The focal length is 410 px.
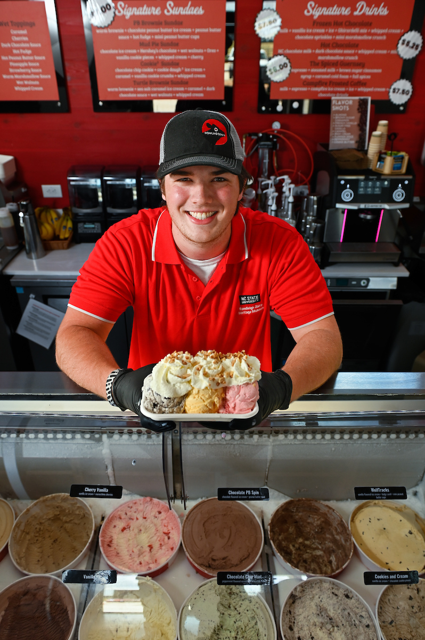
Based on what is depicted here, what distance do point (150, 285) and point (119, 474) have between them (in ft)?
2.72

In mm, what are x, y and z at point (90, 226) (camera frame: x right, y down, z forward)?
(-1056, -811, 3596)

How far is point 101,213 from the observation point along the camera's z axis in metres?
3.52

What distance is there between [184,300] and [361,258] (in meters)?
1.95

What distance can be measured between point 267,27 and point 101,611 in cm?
399

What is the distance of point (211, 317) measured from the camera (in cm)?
195

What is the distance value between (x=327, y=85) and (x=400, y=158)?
1036 mm

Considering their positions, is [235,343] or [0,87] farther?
[0,87]

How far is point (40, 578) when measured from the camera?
4.17ft

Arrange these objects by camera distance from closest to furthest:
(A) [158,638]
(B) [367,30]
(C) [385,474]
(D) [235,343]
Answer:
(A) [158,638], (C) [385,474], (D) [235,343], (B) [367,30]

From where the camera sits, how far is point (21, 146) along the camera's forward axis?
3812 millimetres

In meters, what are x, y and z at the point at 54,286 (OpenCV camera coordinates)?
(-1.25, -0.26, 3.28)

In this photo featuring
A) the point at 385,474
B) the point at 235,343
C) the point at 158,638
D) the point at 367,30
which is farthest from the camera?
the point at 367,30

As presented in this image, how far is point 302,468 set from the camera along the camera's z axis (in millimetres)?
1454

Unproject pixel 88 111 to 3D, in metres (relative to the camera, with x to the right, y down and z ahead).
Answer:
(-1.10, -1.85, 3.68)

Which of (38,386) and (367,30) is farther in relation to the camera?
(367,30)

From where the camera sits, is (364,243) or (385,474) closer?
(385,474)

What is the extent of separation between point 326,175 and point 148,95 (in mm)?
1706

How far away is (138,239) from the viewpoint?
1882 mm

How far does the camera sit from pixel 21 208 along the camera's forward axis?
3.35 meters

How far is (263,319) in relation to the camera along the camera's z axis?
6.69 feet

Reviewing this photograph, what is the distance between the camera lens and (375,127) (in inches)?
148

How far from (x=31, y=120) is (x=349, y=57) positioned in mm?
2822
